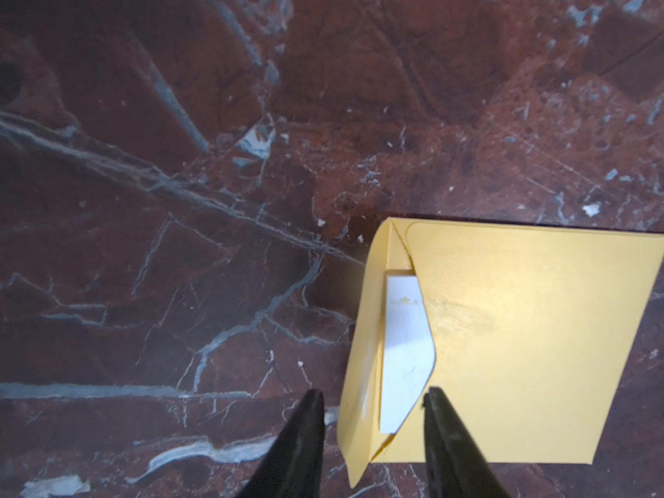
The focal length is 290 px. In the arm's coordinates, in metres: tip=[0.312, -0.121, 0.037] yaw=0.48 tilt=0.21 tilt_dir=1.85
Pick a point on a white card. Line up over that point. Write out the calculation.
White card: at (408, 336)
Spot straight below the gripper: (371, 359)
Error right in the picture ≈ 0.015 m
Error up in the picture ≈ 0.008 m
Picture right, in the arm's axes = (cos(yaw), sin(yaw)) = (cos(0.48), sin(0.48)) = (0.887, 0.462)
Picture up, in the arm's axes = (-sin(yaw), cos(yaw)) = (-0.462, 0.887)
Move = error right · picture right + error up · picture up = 0.015 · (0.887, 0.462) + 0.008 · (-0.462, 0.887) = (0.010, 0.014) m
New position = tip + move = (0.312, -0.121) + (0.010, 0.014) = (0.322, -0.107) m
Distance to move = √(0.010² + 0.014²) = 0.017 m
Lined up already (within 0.02 m)? 0.017 < 0.02, so yes
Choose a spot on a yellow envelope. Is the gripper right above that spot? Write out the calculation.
Yellow envelope: at (536, 298)
Spot straight below the gripper: (371, 359)
Error right in the picture ≈ 0.067 m
Error up in the picture ≈ 0.021 m
Picture right, in the arm's axes = (cos(yaw), sin(yaw)) = (cos(0.48), sin(0.48)) = (0.887, 0.462)
Picture up, in the arm's axes = (-sin(yaw), cos(yaw)) = (-0.462, 0.887)
Move = error right · picture right + error up · picture up = 0.067 · (0.887, 0.462) + 0.021 · (-0.462, 0.887) = (0.050, 0.050) m
New position = tip + move = (0.312, -0.121) + (0.050, 0.050) = (0.362, -0.071) m
Distance to move = √(0.050² + 0.050²) = 0.071 m
Lined up (within 0.02 m)? 0.071 ≥ 0.02, so no
